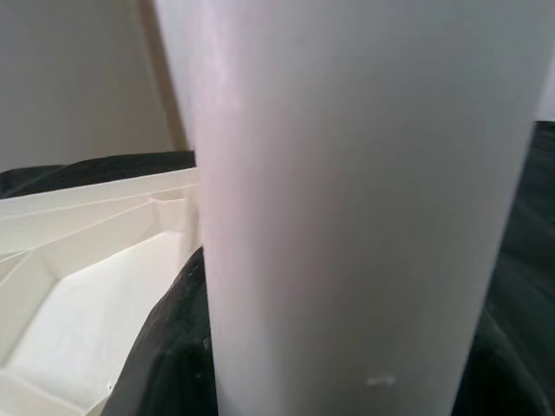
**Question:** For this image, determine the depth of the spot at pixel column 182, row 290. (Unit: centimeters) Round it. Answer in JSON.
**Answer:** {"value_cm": 7}

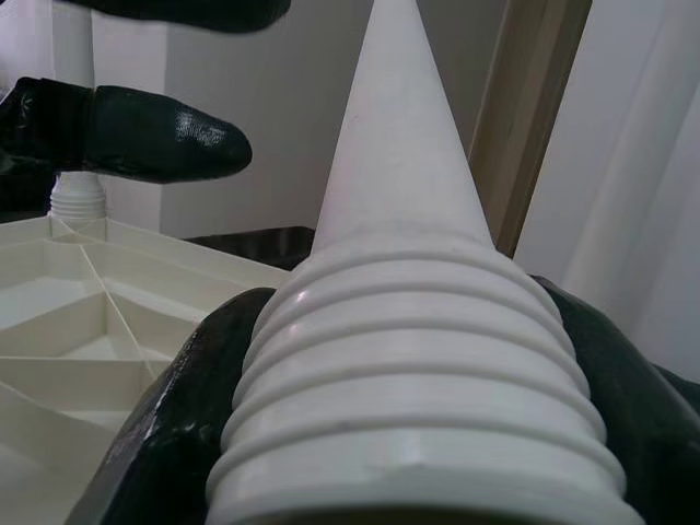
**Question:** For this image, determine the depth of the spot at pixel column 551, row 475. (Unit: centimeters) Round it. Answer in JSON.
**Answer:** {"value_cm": 5}

